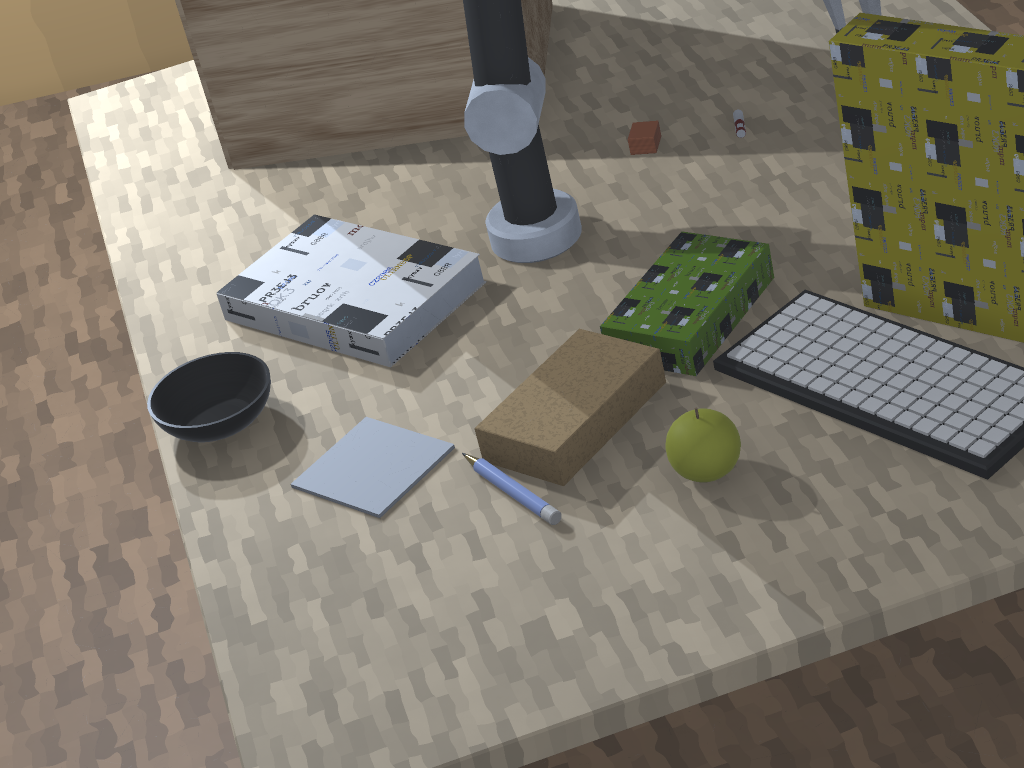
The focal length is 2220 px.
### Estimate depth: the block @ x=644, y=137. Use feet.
Around 7.7 feet

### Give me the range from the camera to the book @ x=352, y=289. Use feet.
Around 7.2 feet

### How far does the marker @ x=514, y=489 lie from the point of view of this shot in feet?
Around 6.3 feet

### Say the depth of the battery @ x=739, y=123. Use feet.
Around 7.7 feet

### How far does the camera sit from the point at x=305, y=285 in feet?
Around 7.3 feet

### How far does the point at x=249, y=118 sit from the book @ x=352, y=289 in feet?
Around 1.2 feet

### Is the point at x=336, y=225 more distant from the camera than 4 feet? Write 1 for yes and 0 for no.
1

